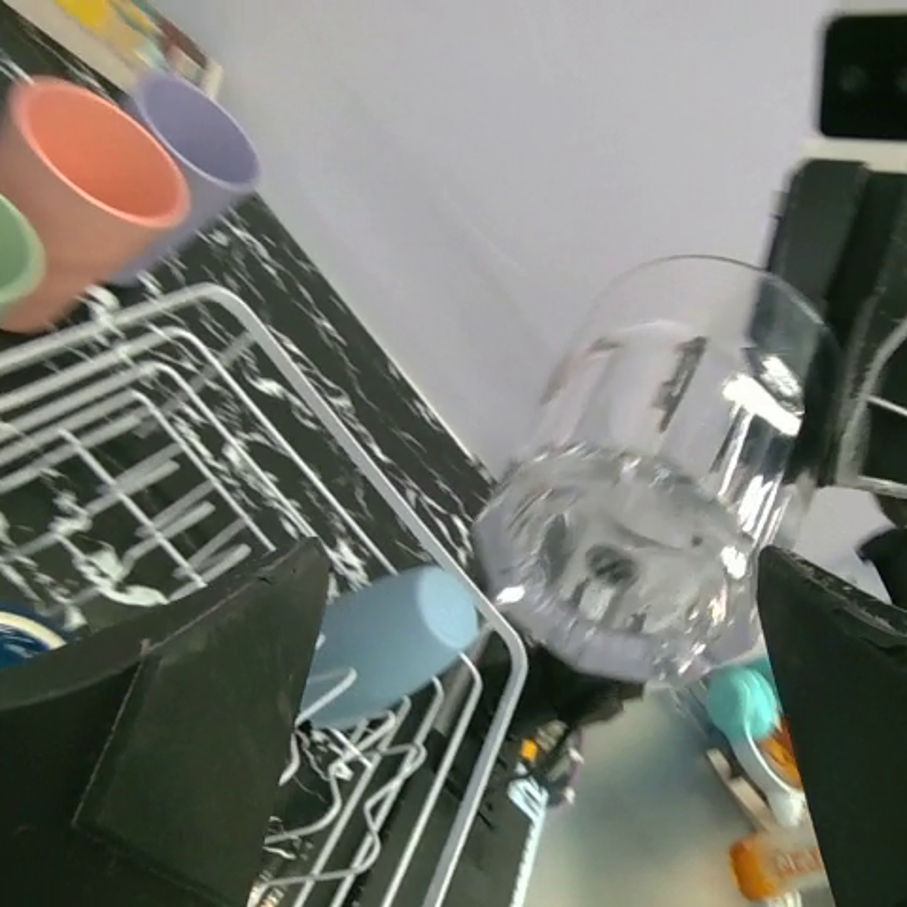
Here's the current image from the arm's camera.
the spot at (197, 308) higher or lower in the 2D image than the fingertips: Higher
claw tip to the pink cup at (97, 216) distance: 347 millimetres
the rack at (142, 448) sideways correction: Left: 260 millimetres
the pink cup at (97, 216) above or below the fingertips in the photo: Above
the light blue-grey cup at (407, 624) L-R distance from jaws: Left: 79 millimetres
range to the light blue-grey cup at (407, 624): 410 millimetres
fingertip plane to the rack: 225 millimetres
